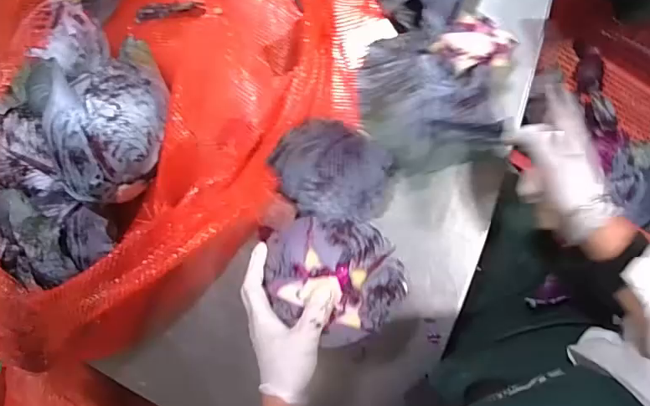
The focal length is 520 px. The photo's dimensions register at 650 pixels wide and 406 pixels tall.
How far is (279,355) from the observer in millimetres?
451

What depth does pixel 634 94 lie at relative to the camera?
98.5cm

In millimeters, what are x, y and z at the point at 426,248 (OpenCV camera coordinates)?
(110, 52, 562)

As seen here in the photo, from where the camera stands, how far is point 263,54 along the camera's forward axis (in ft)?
1.942

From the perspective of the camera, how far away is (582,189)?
415 mm

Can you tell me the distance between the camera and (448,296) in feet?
1.803

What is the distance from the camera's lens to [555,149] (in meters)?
0.429

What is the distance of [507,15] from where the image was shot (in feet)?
1.780

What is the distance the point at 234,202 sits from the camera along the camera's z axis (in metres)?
0.559

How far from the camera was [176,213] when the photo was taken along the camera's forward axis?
1.842 ft
